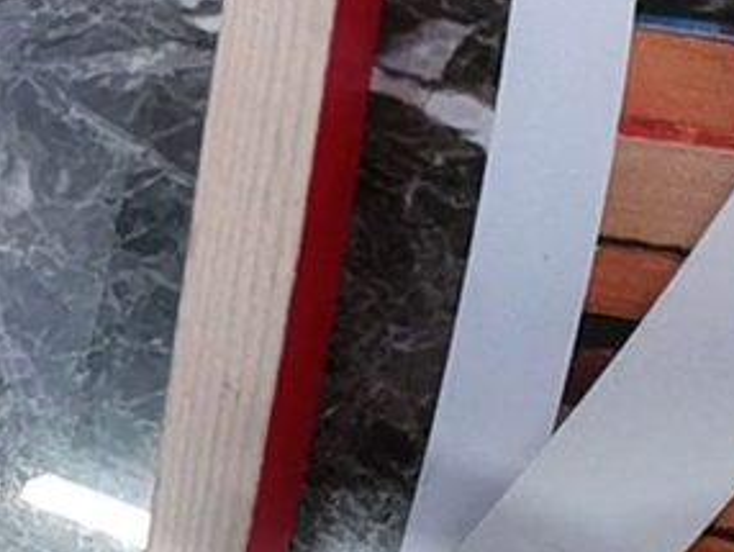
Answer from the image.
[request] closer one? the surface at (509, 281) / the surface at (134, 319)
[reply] The surface at (509, 281)
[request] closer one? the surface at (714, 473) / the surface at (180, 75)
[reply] The surface at (714, 473)
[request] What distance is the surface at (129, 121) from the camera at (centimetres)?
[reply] 13.8 centimeters
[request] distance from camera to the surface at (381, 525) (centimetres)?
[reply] 13.1 centimeters
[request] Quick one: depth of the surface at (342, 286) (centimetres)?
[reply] 12.9 centimeters
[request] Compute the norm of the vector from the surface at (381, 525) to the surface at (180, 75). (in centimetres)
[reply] 7.7 centimeters
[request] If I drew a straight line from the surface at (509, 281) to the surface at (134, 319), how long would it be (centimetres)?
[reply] 6.2 centimeters
